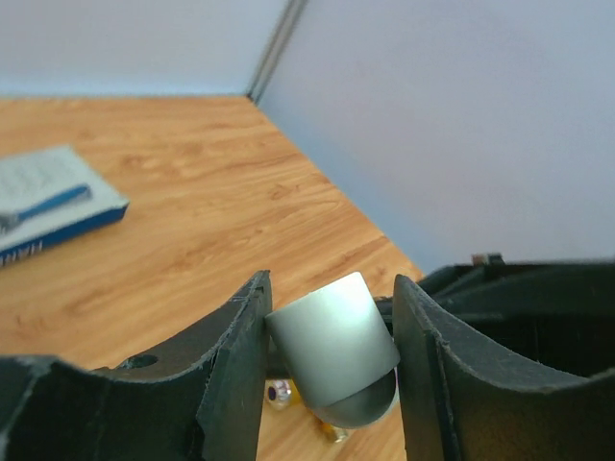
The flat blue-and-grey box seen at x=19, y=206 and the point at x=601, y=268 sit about 51.1 centimetres from each other.
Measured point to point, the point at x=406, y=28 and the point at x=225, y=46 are 35.5 centimetres apart.
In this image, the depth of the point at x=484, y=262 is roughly 22.5 centimetres.
